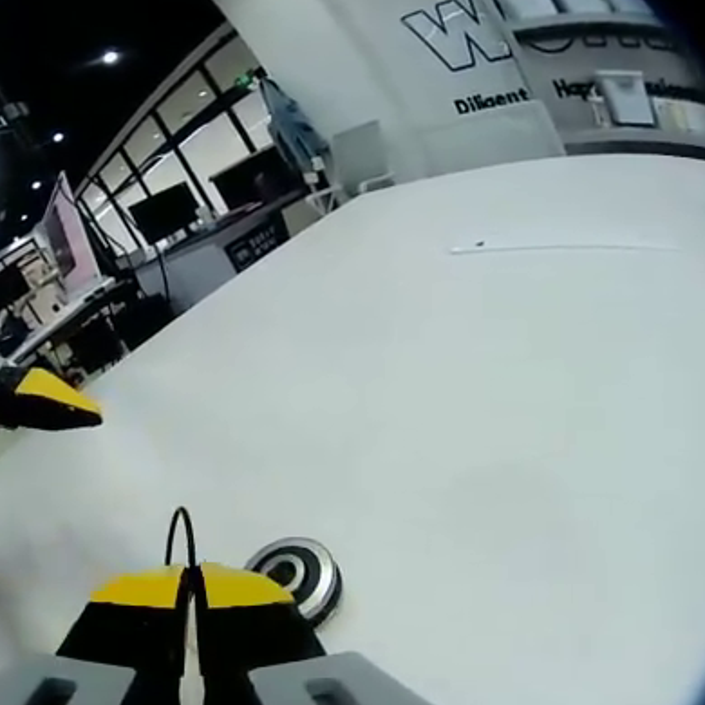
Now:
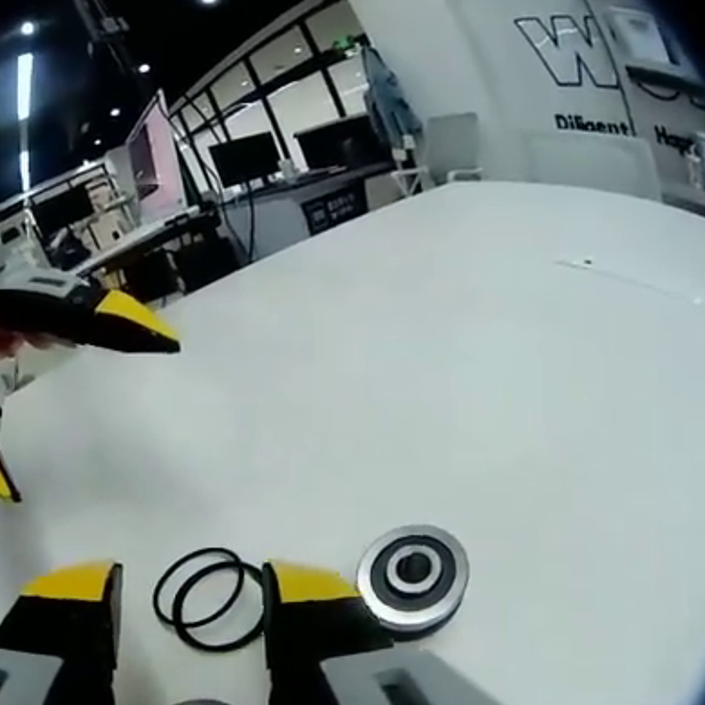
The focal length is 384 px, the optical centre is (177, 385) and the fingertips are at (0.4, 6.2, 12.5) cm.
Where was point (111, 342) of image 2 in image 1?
[37, 422]
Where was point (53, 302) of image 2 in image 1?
out of view
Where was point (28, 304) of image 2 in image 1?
out of view
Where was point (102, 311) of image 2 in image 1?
[21, 393]
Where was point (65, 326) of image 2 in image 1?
out of view
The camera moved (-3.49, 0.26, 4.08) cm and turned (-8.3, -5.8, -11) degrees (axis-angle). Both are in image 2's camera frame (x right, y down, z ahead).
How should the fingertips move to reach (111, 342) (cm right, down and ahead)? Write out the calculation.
Same point in image 1: (37, 422)
Lens distortion: too large to triangulate
Depth by eye ≈ 20.0 cm
Right of the camera = (x - centre x) · depth / focal length = (111 - 177) · 20.0 / 384 = -3.4 cm
Down from the camera = (y - centre y) · depth / focal length = (342 - 385) · 20.0 / 384 = -2.2 cm
From the fingertips = (right, down, depth) - fingertips = (-3.4, -2.2, 20.0) - (0.4, 6.2, 12.5) = (-3.8, -8.4, 7.5) cm
Between the fingers? no
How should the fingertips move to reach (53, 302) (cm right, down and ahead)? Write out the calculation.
Same point in image 1: out of view, so can't triangulate
Depth by eye ≈ 20.0 cm
Right of the camera ≈ -6.9 cm
Down from the camera ≈ -4.5 cm
From the fingertips = (right, down, depth) - fingertips = (-6.9, -4.5, 20.0) - (0.4, 6.2, 12.5) = (-7.3, -10.7, 7.5) cm
Between the fingers? no
